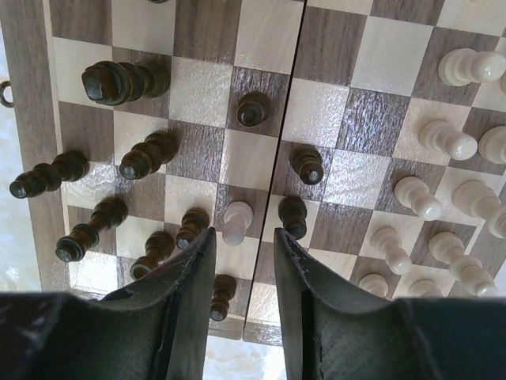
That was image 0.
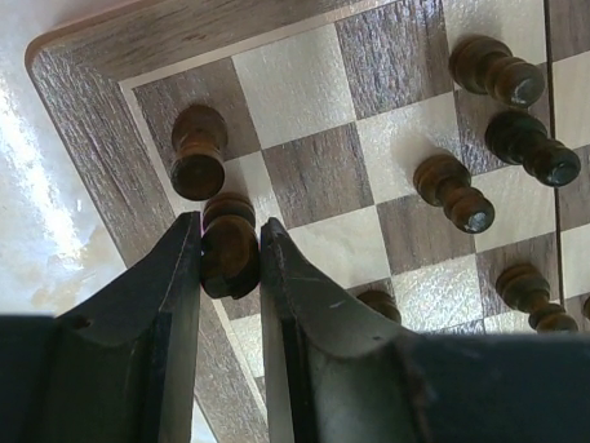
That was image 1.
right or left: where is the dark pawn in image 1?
Right
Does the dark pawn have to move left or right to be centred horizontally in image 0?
Right
